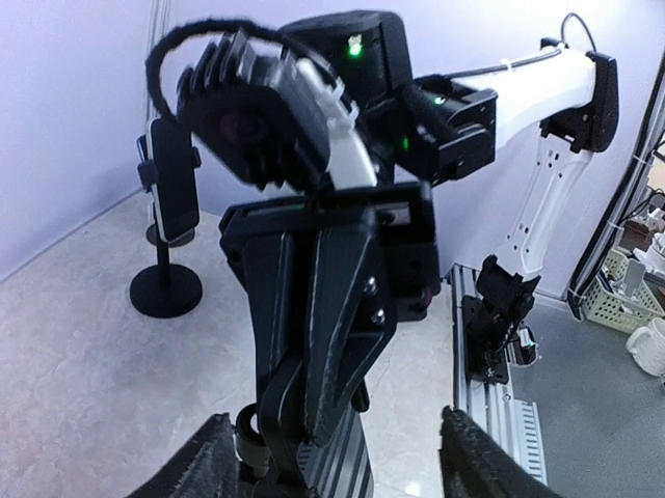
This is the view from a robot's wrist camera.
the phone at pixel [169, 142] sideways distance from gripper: 185mm left
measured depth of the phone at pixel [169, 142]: 376mm
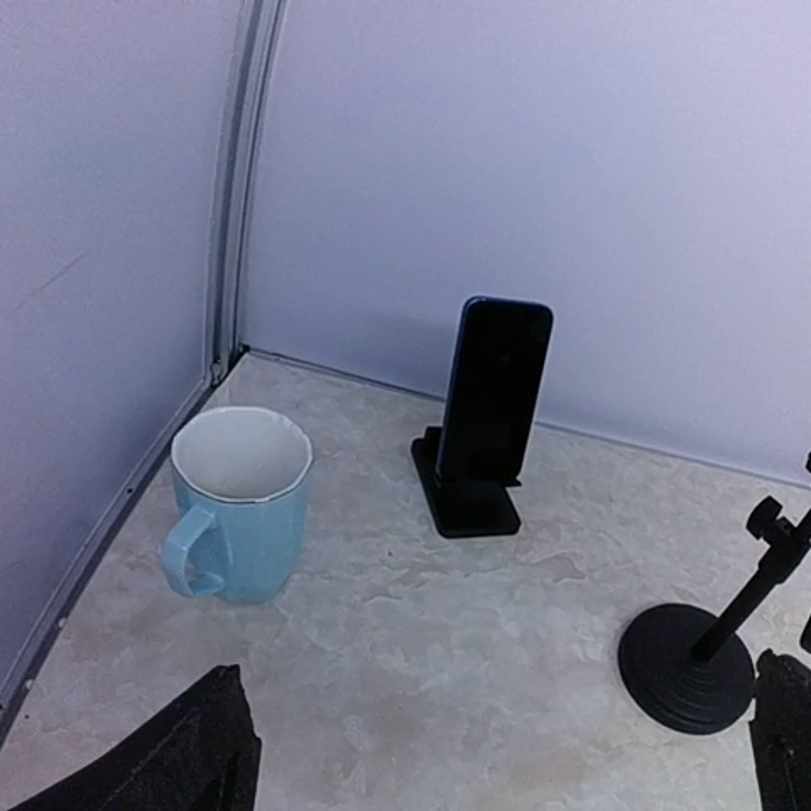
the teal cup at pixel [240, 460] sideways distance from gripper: 160mm left
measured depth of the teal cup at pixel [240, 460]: 353mm
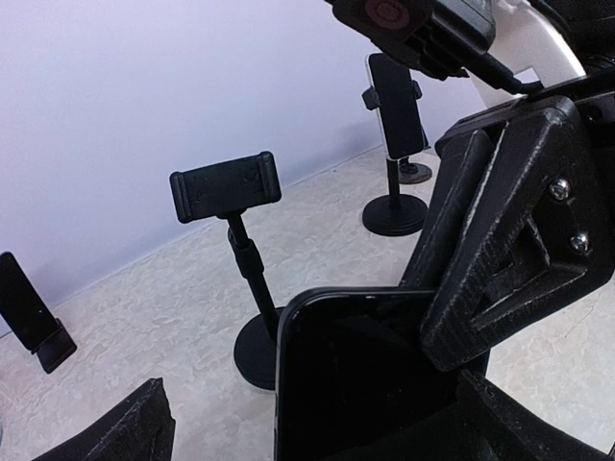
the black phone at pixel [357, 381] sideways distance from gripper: 12mm right
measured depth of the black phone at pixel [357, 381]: 85mm
